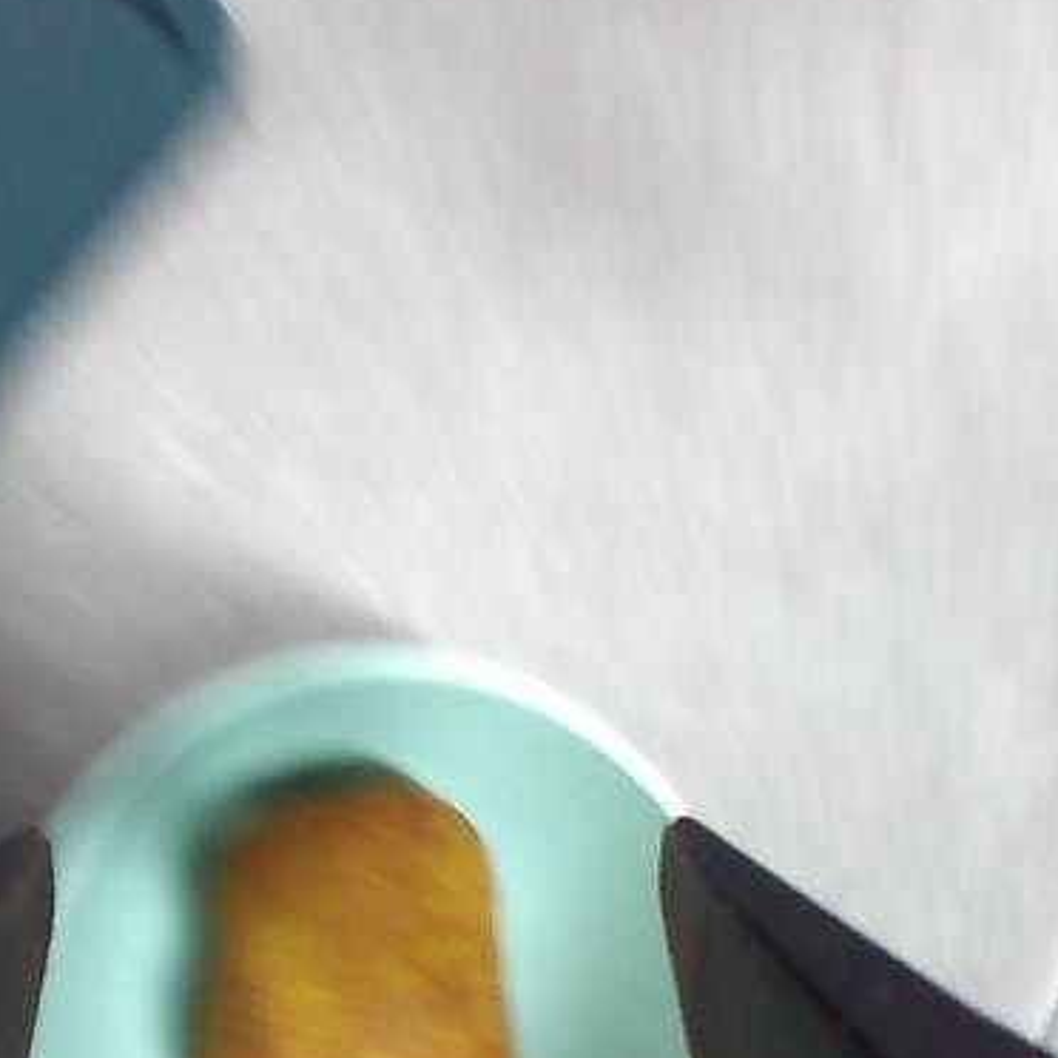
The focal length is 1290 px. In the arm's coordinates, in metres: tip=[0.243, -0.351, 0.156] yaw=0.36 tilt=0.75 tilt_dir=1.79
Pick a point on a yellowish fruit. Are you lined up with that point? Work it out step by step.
Yellowish fruit: at (356, 991)
Spot straight below the gripper: (300, 943)
Error right in the image ≈ 0.009 m
Error up in the image ≈ -0.007 m
Image right, in the arm's axes = (cos(yaw), sin(yaw)) = (cos(0.36), sin(0.36)) = (0.936, 0.352)
Image up, in the arm's axes = (-sin(yaw), cos(yaw)) = (-0.352, 0.936)
Move = error right × image right + error up × image up = 0.009 × (0.936, 0.352) + (-0.007) × (-0.352, 0.936) = (0.011, -0.003) m
New position = tip + move = (0.243, -0.351) + (0.011, -0.003) = (0.254, -0.354) m
Length of the move = √(0.011² + (-0.003)²) = 0.011 m
Lined up (within 0.02 m)? 0.011 < 0.02, so yes
